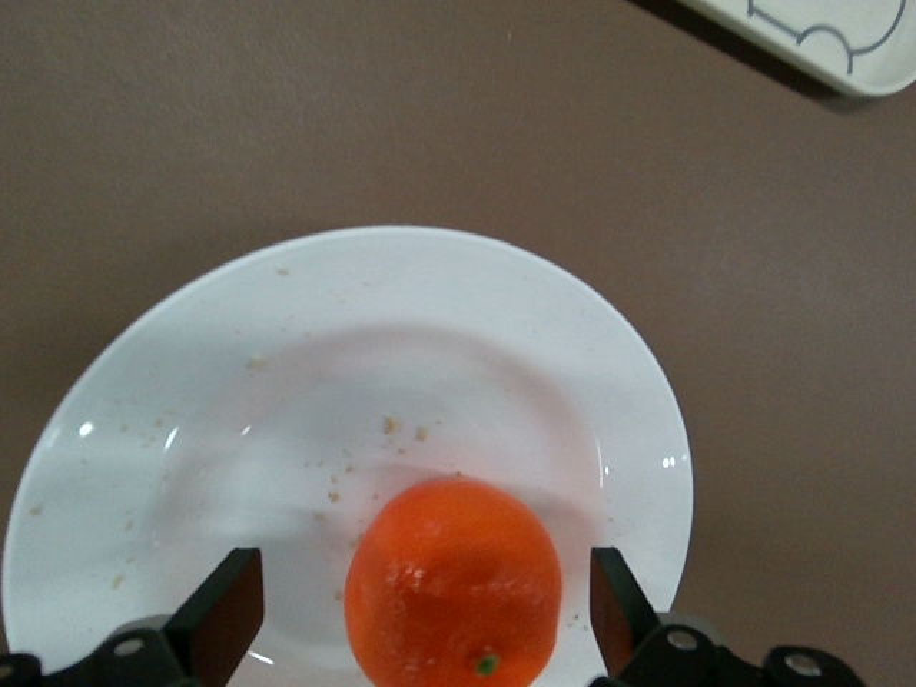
### What is the separation between the fingertips and the orange @ x=454, y=580 (centimeters)? Round it.
~1 cm

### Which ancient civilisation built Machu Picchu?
The Inca

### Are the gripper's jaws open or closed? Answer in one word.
Open

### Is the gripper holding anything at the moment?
No, nothing yet

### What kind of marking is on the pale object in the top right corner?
It has curved, dark blue-grey lines drawn on it.

### Wrist camera view: which way, up or down, to aim the gripper at the crumb-flecked plate @ x=286, y=388?
up

